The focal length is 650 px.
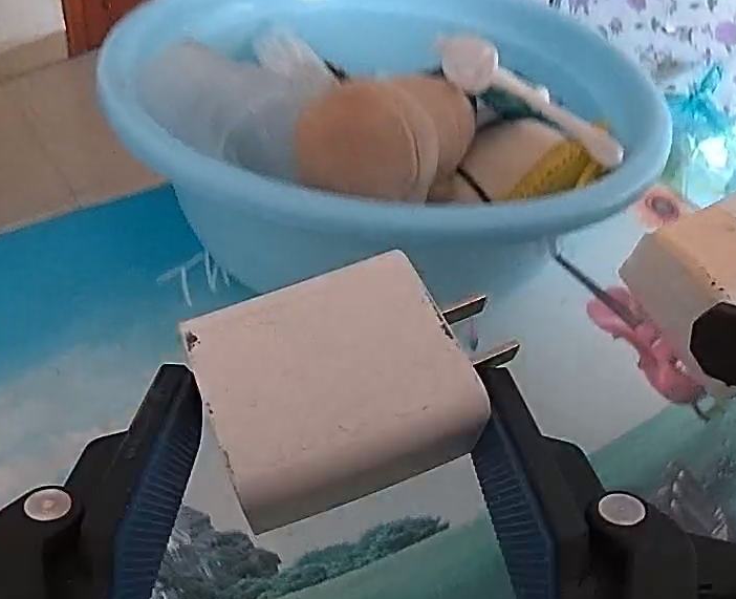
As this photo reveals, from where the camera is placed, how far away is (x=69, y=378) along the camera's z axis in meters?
0.241

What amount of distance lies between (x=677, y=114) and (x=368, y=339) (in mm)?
1308

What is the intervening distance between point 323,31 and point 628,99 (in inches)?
7.07

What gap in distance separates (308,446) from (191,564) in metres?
0.125

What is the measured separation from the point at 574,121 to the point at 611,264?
0.355ft

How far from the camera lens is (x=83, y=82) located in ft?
4.665

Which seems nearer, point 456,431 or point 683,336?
point 456,431

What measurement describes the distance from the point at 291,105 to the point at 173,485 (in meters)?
0.132

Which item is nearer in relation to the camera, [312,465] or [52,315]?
[312,465]

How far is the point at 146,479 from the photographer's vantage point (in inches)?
3.39

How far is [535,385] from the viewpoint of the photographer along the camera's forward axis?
26.3 centimetres

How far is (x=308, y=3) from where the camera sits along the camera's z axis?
0.345 metres

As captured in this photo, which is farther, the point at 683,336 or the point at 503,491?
the point at 683,336

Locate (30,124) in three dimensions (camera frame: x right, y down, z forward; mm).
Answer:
(-765, -381, 1279)

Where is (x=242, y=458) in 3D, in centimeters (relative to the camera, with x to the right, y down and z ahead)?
(-1.9, 2.6, 9.9)

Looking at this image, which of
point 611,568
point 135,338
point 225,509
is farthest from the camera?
point 135,338

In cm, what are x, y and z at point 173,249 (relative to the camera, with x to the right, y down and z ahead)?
(-9.4, -2.3, 30.1)

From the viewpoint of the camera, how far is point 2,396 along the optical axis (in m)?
0.230

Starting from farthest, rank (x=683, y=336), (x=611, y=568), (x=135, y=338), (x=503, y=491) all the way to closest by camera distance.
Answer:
(x=135, y=338) > (x=683, y=336) > (x=503, y=491) > (x=611, y=568)

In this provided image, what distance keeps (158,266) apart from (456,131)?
149 mm

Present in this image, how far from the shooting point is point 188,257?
0.977 ft

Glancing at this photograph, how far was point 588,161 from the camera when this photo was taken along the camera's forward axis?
0.235 m

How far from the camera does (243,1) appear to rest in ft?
1.058
